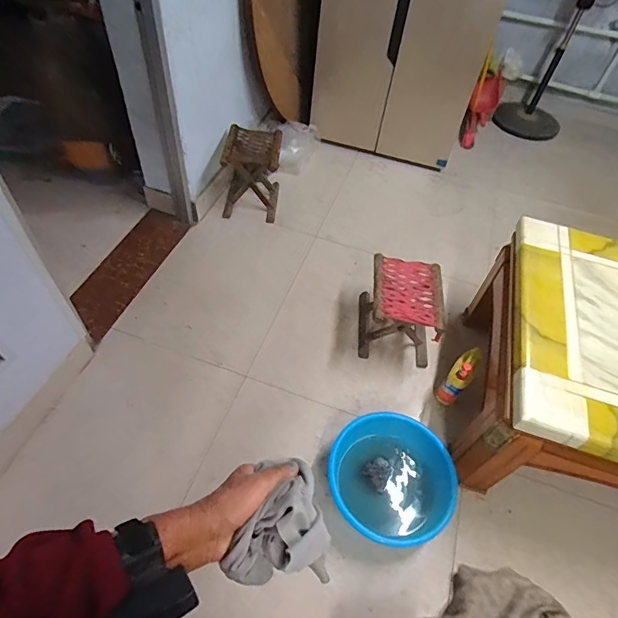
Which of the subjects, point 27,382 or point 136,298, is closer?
point 27,382

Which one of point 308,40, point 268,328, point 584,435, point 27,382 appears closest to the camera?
point 584,435

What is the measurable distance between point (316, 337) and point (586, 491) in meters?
1.081

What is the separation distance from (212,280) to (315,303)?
0.508m

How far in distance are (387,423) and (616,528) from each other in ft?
2.643

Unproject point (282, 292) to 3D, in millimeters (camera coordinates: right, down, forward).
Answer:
(-118, -74, 1979)

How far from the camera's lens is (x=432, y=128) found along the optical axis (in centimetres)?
255.8

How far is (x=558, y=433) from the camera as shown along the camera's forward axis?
106.6 cm

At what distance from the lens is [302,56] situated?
237.9cm

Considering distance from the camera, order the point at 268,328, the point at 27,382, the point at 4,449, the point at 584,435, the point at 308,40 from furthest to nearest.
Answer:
the point at 308,40
the point at 268,328
the point at 4,449
the point at 27,382
the point at 584,435

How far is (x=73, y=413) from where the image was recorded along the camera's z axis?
1540mm

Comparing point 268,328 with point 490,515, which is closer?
point 490,515

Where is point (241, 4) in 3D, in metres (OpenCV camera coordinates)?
(-0.293, -1.321, 1.905)

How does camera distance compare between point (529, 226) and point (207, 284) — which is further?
point (207, 284)

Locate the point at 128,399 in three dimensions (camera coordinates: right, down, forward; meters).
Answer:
(-0.651, 0.326, 1.587)

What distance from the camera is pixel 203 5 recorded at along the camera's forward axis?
5.300ft

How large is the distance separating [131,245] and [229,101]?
0.802 meters

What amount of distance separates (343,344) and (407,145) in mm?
1467

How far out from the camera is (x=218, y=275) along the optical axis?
2089 mm

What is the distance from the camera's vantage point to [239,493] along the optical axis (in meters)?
0.449

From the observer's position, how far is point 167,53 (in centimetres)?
153.8

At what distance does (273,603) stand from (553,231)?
58.13 inches

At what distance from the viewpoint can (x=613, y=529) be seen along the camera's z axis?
4.624 feet
